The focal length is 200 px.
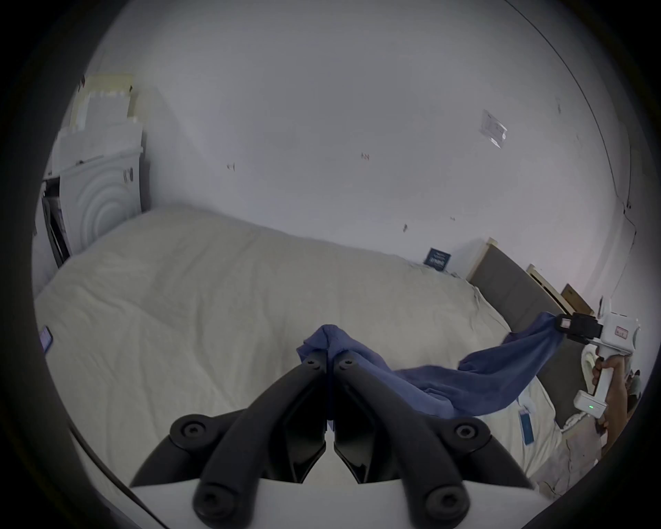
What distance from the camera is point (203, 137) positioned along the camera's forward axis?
2.434 feet

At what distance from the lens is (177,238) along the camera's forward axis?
2.072 ft

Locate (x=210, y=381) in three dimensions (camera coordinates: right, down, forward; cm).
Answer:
(-24.1, 23.5, 30.0)

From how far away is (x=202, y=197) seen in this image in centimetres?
91.1

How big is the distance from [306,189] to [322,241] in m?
0.28

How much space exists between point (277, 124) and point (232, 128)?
24.0 centimetres

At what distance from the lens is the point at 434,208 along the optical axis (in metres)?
0.97

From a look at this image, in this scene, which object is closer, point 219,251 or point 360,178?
point 219,251

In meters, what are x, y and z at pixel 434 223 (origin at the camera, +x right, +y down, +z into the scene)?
(0.602, -0.235, 1.017)

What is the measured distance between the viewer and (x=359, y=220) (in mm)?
1012

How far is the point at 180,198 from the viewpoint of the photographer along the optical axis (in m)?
0.90

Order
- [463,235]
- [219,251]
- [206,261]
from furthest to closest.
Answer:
[463,235] → [219,251] → [206,261]

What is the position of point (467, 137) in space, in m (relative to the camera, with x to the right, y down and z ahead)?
(0.743, -0.691, 0.743)

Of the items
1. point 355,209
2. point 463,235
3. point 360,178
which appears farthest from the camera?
point 463,235

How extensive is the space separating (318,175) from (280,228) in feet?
1.15

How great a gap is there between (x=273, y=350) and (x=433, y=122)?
1.16 meters

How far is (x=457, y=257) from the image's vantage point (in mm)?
1130

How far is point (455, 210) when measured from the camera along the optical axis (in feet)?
3.19

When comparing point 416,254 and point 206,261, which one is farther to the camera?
point 416,254

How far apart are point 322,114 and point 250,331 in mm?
922

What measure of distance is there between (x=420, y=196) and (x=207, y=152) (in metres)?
1.16

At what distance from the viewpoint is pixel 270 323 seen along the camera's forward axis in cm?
47.6
